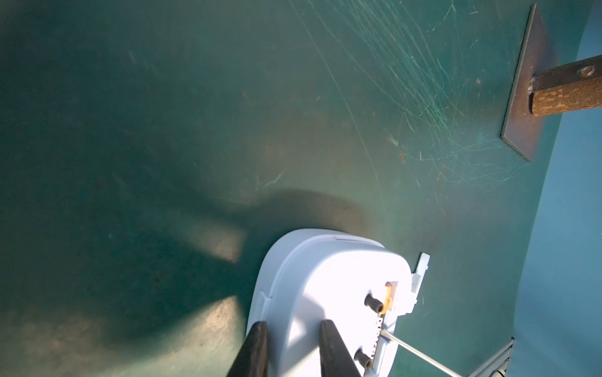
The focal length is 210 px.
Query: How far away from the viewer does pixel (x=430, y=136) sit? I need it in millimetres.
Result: 180 millimetres
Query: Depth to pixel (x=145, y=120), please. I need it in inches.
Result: 3.2 inches
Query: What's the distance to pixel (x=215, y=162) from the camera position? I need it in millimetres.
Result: 96 millimetres
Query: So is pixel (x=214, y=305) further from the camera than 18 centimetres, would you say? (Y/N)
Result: N
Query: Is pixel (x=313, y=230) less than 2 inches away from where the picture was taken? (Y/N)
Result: N
